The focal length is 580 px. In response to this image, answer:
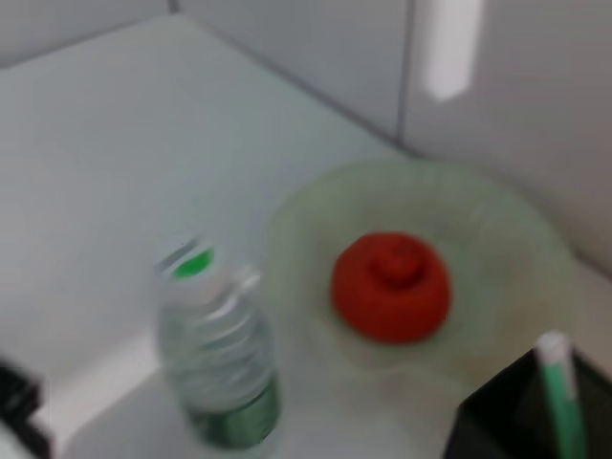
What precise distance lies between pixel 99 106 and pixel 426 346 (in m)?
0.434

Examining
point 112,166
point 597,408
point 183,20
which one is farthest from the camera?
point 183,20

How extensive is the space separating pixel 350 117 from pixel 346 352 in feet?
0.962

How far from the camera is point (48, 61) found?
692mm

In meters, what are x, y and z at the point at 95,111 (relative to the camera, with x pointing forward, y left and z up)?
(0.623, 0.232, 0.128)

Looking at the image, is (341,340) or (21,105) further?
(21,105)

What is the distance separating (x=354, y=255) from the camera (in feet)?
1.363

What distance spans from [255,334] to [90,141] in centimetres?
38.6

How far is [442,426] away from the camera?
381 millimetres

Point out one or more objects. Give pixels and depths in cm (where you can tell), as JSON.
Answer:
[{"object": "plate", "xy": [516, 224], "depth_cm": 44.4}, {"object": "pen holder", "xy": [513, 426]}, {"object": "bottle", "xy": [222, 368], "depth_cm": 28.2}]

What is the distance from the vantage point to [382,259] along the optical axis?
0.399m

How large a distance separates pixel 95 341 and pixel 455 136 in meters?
0.345

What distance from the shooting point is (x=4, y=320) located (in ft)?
1.444

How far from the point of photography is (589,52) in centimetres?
38.5

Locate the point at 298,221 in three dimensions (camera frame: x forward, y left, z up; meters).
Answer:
(0.451, 0.011, 0.007)

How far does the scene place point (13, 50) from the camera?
697 millimetres

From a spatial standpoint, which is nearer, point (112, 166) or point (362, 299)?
point (362, 299)

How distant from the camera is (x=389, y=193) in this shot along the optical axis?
1.585 feet
